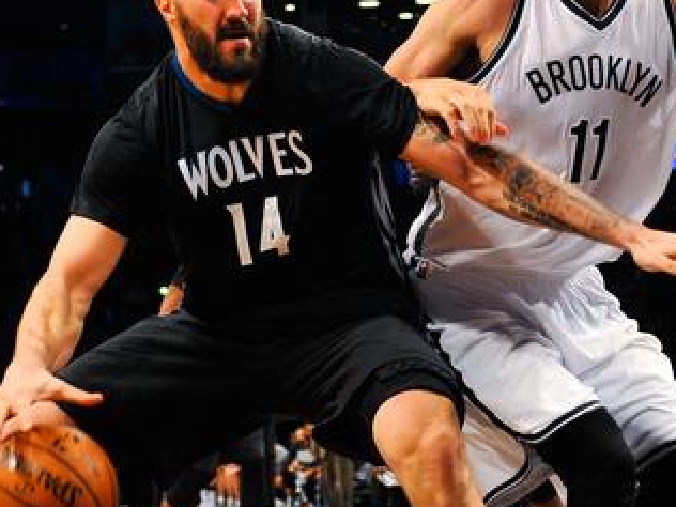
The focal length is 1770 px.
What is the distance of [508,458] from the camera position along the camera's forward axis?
17.7ft

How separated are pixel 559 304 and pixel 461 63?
30.7 inches

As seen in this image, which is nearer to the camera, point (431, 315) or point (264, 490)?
point (431, 315)

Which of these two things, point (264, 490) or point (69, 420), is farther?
point (264, 490)

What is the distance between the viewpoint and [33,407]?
4399mm

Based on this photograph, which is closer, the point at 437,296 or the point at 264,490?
the point at 437,296

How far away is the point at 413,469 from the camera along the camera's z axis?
14.5 ft

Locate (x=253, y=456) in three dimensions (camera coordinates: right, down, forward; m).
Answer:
(-0.46, 1.10, 9.60)

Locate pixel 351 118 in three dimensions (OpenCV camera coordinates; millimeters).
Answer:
(37, -363, 4775)

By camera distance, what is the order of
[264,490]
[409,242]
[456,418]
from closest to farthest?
[456,418] → [409,242] → [264,490]

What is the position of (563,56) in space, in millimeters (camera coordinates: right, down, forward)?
(640, -560, 5086)

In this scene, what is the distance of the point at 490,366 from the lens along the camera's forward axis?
5.09 metres

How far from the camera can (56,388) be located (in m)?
4.48

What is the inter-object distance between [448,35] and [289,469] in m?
15.5

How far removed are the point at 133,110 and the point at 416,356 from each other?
106 cm

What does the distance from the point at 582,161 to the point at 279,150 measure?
0.94 metres

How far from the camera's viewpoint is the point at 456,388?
4.65 metres

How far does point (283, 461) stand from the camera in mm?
20530

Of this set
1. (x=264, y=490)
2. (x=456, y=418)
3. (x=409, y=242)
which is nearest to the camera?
(x=456, y=418)

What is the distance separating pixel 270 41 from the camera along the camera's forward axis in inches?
192

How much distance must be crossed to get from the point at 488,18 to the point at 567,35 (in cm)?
23

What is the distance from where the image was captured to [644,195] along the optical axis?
17.4 feet

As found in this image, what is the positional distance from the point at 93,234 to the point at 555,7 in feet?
4.86
